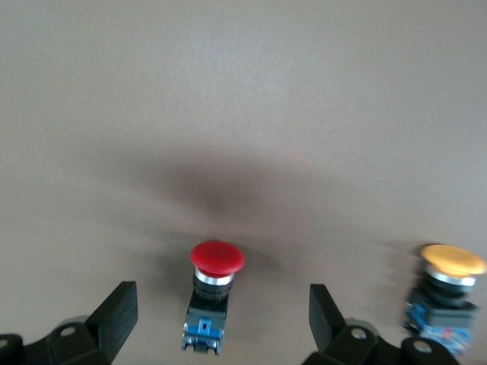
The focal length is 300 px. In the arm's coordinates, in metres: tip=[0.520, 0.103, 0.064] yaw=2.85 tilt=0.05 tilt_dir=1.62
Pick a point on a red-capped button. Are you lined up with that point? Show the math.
Red-capped button: at (215, 260)
Spot straight below the gripper: (228, 258)
Offset right in the picture ≈ -0.009 m
Offset up in the picture ≈ -0.001 m
Picture right, in the arm's axes = (cos(yaw), sin(yaw)) = (cos(2.85), sin(2.85)) = (-0.958, 0.287)
Picture up, in the arm's axes = (-sin(yaw), cos(yaw)) = (-0.287, -0.958)
Move = offset right * picture right + offset up * picture up = -0.009 * (-0.958, 0.287) + (-0.001) * (-0.287, -0.958) = (0.009, -0.002) m
Target = tip + move = (0.520, 0.103) + (0.009, -0.002) = (0.529, 0.101) m
Length of the move = sqrt(0.009^2 + (-0.002)^2) = 0.009 m
Lined up (within 0.02 m)? 0.009 < 0.02, so yes
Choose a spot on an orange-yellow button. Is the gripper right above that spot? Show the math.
Orange-yellow button: at (452, 263)
Spot straight below the gripper: (228, 258)
Offset right in the picture ≈ 0.164 m
Offset up in the picture ≈ -0.008 m
Picture right, in the arm's axes = (cos(yaw), sin(yaw)) = (cos(2.85), sin(2.85)) = (-0.958, 0.287)
Picture up, in the arm's axes = (-sin(yaw), cos(yaw)) = (-0.287, -0.958)
Move = offset right * picture right + offset up * picture up = 0.164 * (-0.958, 0.287) + (-0.008) * (-0.287, -0.958) = (-0.155, 0.055) m
Target = tip + move = (0.520, 0.103) + (-0.155, 0.055) = (0.365, 0.158) m
Length of the move = sqrt((-0.155)^2 + 0.055^2) = 0.164 m
Lined up (within 0.02 m)? 0.164 >= 0.02, so no
